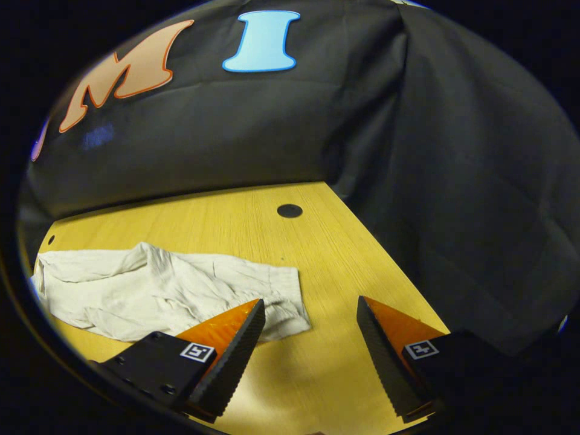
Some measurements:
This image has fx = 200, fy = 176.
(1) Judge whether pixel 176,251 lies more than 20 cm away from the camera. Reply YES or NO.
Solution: YES
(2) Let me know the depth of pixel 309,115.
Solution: 42.8 cm
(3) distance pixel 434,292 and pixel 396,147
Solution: 54.7 cm
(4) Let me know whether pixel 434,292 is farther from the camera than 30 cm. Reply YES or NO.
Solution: YES
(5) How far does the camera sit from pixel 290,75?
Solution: 35.1 cm
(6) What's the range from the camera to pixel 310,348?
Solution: 17.2 cm
